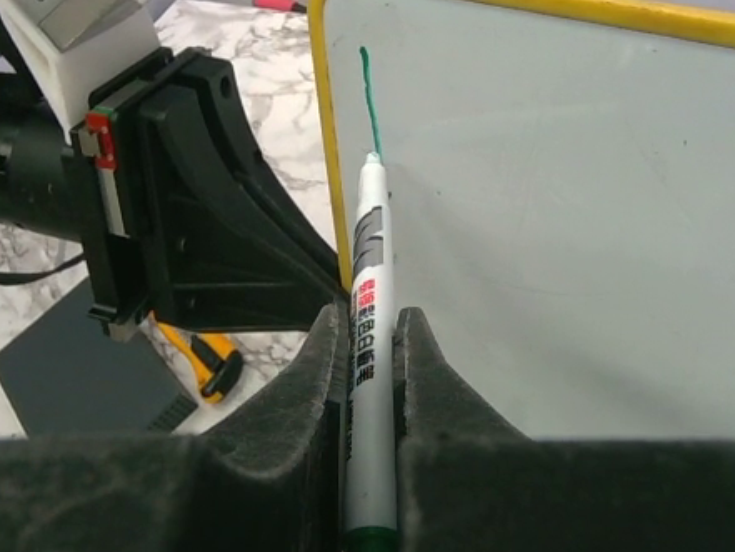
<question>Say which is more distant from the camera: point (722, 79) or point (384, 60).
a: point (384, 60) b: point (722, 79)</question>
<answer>a</answer>
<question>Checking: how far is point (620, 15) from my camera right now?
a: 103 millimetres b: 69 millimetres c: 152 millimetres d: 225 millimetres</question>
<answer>c</answer>
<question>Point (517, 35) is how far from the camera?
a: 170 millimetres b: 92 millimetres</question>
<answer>a</answer>
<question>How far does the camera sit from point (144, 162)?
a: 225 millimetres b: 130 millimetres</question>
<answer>a</answer>
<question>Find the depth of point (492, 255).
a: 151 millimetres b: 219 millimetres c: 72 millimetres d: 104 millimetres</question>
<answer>b</answer>
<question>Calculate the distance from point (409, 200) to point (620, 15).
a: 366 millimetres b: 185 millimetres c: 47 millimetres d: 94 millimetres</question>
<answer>d</answer>
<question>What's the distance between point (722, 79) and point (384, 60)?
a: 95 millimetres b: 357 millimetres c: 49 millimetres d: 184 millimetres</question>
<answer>a</answer>
